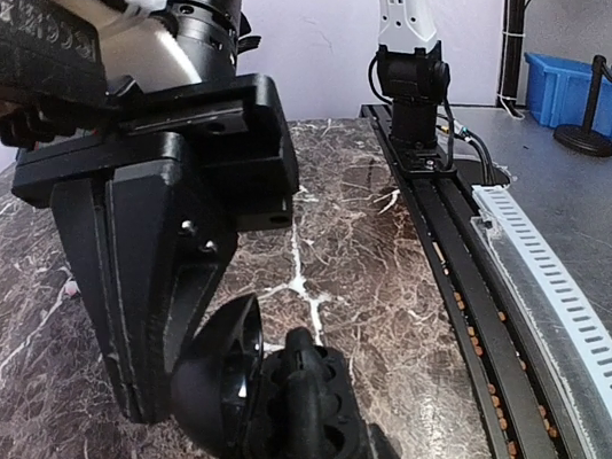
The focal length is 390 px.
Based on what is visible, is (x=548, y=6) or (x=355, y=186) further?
(x=548, y=6)

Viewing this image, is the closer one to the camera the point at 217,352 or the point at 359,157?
the point at 217,352

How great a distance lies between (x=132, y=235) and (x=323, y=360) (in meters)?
0.064

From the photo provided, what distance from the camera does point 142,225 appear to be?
10.4 cm

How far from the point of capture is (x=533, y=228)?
0.350m

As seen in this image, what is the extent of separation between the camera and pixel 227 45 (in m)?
0.151

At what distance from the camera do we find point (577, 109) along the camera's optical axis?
562 mm

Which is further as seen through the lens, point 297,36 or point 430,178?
point 297,36

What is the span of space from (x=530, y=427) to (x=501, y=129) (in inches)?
20.67

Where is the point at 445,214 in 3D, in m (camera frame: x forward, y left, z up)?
(0.385, -0.142, 0.016)

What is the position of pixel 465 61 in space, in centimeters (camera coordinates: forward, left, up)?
(66.5, -30.6, 32.1)

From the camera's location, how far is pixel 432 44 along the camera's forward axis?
1.321 ft

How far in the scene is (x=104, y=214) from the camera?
0.362 feet

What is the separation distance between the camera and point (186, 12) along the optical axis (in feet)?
0.455

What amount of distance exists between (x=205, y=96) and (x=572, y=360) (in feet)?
0.895

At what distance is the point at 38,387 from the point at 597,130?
859 mm

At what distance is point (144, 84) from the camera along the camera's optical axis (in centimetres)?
11.9

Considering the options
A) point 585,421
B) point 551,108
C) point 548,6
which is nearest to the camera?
point 585,421

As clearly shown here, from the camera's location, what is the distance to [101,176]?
11.0 centimetres

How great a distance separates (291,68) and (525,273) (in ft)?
1.777

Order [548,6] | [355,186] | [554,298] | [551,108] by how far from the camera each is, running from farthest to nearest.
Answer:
1. [548,6]
2. [551,108]
3. [355,186]
4. [554,298]

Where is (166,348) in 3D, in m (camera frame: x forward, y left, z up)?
(0.127, 0.048, -0.041)

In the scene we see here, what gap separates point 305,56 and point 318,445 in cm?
69.2
